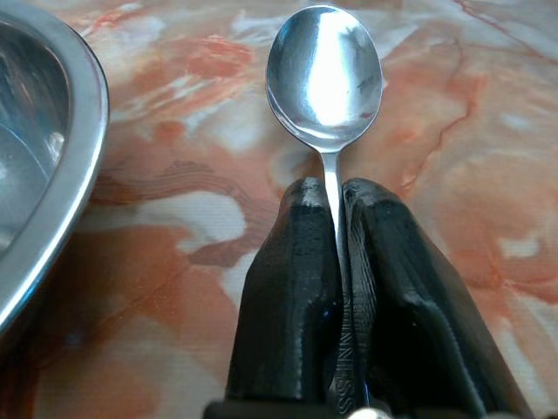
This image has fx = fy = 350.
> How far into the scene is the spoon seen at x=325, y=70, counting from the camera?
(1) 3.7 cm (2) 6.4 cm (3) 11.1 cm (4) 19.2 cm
(3)
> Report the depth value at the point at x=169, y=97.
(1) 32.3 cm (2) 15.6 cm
(2)
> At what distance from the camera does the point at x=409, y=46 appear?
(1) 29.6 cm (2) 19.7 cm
(2)
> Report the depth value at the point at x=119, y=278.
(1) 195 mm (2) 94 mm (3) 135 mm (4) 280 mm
(2)
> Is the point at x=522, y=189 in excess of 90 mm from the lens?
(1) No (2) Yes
(2)
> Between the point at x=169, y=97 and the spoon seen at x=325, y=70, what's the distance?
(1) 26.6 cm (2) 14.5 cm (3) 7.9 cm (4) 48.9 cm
(3)
